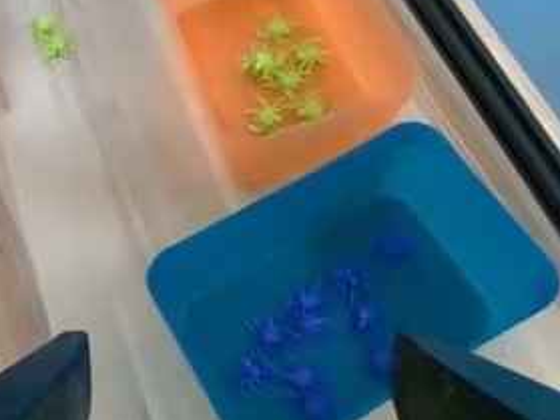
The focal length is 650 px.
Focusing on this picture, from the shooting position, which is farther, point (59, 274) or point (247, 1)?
point (247, 1)

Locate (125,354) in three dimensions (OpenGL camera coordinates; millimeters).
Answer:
(-95, -89, -387)

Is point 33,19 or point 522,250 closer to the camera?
point 522,250

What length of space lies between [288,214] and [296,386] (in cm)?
10.0

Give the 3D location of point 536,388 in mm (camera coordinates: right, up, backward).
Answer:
(32, -23, -86)

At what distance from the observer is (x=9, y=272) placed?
0.409 metres

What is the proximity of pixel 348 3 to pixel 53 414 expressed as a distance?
45.0 centimetres

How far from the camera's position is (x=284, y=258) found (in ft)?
1.355

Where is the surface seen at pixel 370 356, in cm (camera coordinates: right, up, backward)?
(5.1, -8.6, -38.6)

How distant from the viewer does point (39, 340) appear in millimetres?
389

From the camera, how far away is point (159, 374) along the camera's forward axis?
0.382 metres

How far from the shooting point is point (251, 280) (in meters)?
0.406

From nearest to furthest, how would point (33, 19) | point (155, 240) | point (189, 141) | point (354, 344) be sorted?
point (354, 344) → point (155, 240) → point (189, 141) → point (33, 19)

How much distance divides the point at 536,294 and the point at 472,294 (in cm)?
5.5

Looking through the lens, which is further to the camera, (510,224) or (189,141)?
(189,141)

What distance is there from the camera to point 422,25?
49.6 cm

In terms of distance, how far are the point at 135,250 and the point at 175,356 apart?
77 mm

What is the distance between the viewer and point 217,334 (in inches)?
15.35

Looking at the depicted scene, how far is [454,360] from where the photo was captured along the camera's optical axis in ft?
0.308

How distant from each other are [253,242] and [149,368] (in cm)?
9.9

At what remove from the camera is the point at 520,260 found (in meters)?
0.365

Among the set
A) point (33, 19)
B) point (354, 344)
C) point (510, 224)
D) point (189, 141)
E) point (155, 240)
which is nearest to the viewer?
point (510, 224)

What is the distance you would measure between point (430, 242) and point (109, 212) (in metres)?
0.209
